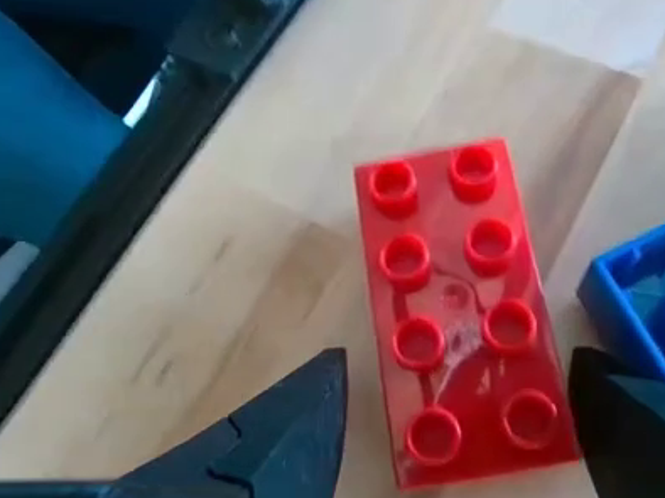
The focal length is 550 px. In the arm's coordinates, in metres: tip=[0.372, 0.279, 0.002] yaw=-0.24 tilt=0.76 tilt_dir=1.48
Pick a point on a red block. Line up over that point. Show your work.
Red block: pixel (480, 419)
Spot straight below the gripper: (468, 369)
Gap right in the image ~ 0.003 m
Gap up in the image ~ -0.012 m
Image right, in the arm's axes = (cos(yaw), sin(yaw)) = (cos(-0.24), sin(-0.24)) = (0.971, -0.238)
Image up, in the arm's axes = (-sin(yaw), cos(yaw)) = (0.238, 0.971)
Move = gap right * image right + gap up * image up = 0.003 * (0.971, -0.238) + (-0.012) * (0.238, 0.971) = (0.000, -0.012) m
Target = tip + move = (0.372, 0.279) + (0.000, -0.012) = (0.372, 0.267) m
Distance to move = sqrt(0.000**2 + (-0.012)**2) = 0.012 m
Already lined up (within 0.02 m)? 0.012 < 0.02, so yes
